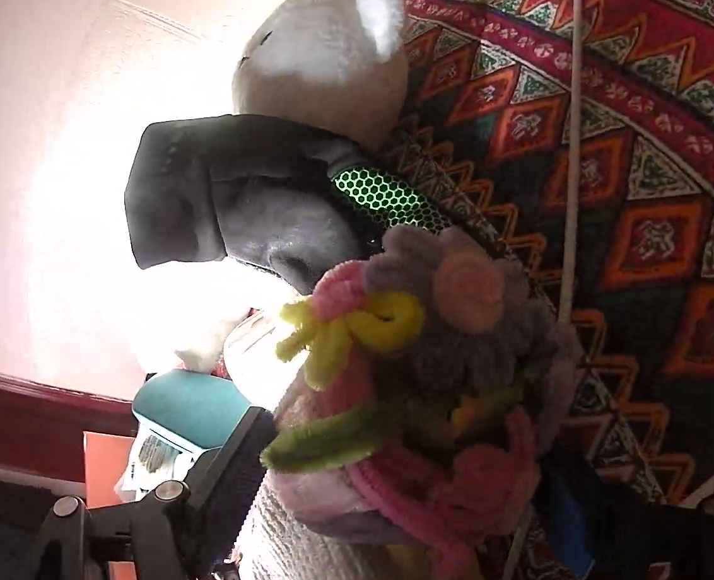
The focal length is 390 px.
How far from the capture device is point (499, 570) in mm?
105

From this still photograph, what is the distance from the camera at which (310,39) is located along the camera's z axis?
154mm

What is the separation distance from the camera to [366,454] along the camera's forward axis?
0.079 m

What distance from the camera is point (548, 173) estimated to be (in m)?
0.131

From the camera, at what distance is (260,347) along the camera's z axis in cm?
18.5

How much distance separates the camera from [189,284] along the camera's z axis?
0.289 m

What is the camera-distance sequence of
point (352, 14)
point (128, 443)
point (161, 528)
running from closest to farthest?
point (161, 528) < point (352, 14) < point (128, 443)

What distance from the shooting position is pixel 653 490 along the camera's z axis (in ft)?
0.250

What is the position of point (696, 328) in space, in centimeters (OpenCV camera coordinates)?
(9.7, 1.0, 7.9)

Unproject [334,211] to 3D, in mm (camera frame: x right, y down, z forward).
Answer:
(-9, -31, 153)

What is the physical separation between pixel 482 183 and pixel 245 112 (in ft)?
0.393

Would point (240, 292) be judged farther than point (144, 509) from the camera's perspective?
Yes

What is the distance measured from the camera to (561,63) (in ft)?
0.439

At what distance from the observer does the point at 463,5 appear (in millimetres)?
195

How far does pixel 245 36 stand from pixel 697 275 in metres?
0.553

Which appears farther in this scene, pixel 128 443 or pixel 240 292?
pixel 128 443

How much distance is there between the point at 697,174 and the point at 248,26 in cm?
53.3

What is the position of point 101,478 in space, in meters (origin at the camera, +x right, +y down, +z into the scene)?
(-0.334, 0.235, 0.374)

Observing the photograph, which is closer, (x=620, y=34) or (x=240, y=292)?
(x=620, y=34)

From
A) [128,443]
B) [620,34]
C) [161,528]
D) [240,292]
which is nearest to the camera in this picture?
[161,528]

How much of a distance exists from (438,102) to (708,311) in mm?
165

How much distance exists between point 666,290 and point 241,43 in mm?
551

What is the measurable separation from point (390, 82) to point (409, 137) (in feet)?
0.131
